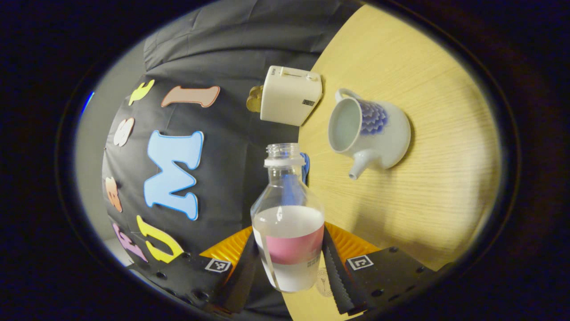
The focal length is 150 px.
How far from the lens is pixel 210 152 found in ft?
1.584

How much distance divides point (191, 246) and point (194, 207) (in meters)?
0.231

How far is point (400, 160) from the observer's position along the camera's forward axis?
0.379ft

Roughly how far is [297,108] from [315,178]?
0.765ft

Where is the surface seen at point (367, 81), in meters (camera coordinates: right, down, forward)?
(0.134, -0.151, 0.164)

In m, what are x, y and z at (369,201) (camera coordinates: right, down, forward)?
(0.117, 0.059, 0.164)

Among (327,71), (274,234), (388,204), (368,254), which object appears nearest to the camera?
(368,254)

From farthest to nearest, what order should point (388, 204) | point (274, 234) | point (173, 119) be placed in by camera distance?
point (173, 119), point (388, 204), point (274, 234)

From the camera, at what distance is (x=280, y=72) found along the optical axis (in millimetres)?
297

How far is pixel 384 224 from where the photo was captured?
0.127 metres

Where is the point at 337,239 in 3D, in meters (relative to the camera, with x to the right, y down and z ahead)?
(0.043, 0.071, 0.096)

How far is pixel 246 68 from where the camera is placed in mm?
535

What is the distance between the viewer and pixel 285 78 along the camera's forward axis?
29.9 cm

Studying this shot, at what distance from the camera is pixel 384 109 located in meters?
0.105

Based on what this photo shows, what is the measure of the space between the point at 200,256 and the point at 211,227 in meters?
0.506

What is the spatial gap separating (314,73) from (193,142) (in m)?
0.501

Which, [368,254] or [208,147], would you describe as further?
[208,147]

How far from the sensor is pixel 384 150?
11.2 cm

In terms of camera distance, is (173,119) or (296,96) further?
(173,119)

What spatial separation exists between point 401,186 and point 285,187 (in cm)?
13.0

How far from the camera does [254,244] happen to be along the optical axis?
0.322 feet

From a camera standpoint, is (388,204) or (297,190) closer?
(297,190)

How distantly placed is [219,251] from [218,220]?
0.473 metres
